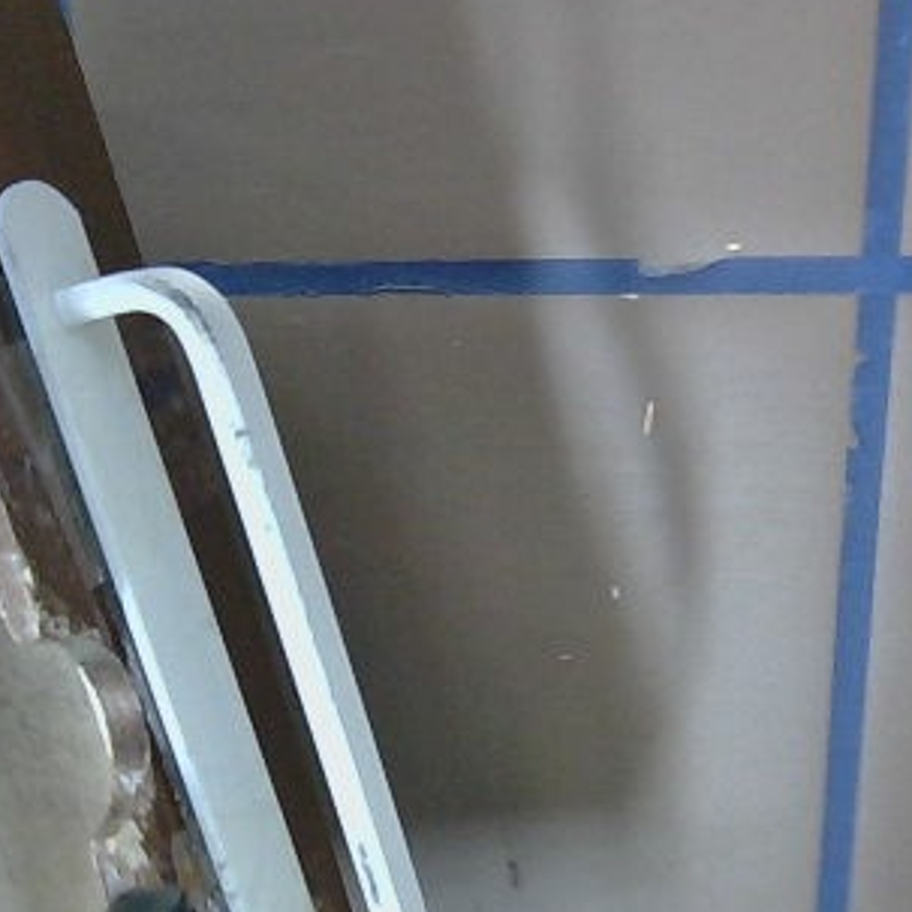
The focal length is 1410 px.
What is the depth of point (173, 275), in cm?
26.9
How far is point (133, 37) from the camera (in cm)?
40.7
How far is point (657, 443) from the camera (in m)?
0.40
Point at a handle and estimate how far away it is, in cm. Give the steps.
Location: (67, 305)
Endpoints: (139, 653), (327, 588)
Apparent size = sqrt((327 - 139)^2 + (653 - 588)^2) = 199 px
True size ≈ 3.9 cm
Distance from the camera = focal length * true size / apparent size = 1410 * 3.9 / 199 = 27.6 cm
